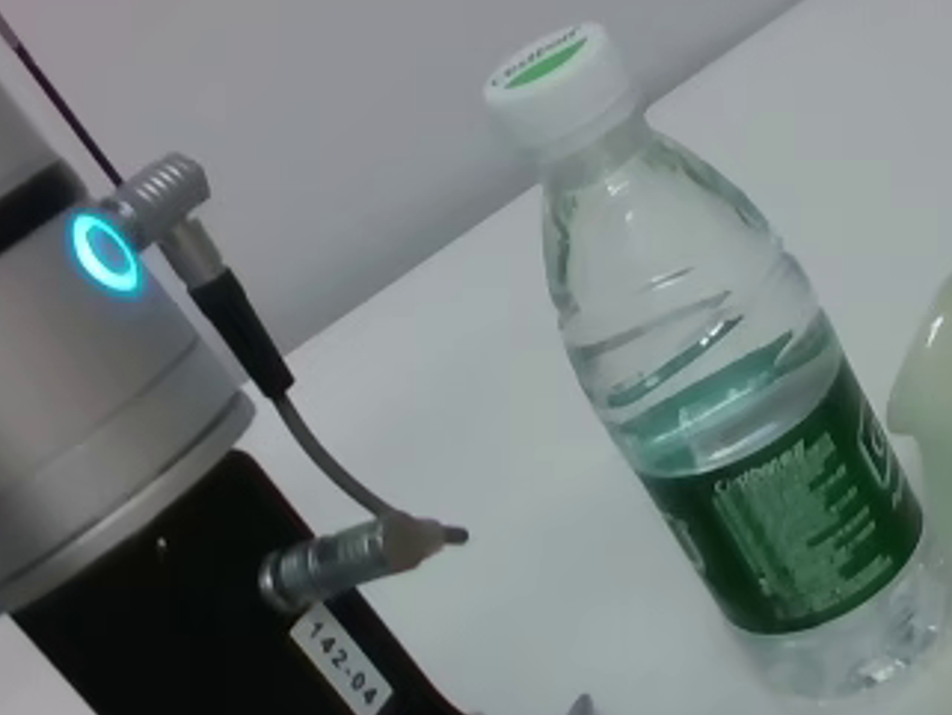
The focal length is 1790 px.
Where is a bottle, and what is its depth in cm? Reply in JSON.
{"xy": [722, 390], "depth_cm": 41.1}
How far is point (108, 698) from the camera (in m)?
0.305
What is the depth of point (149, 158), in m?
0.808
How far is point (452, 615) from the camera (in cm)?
58.4
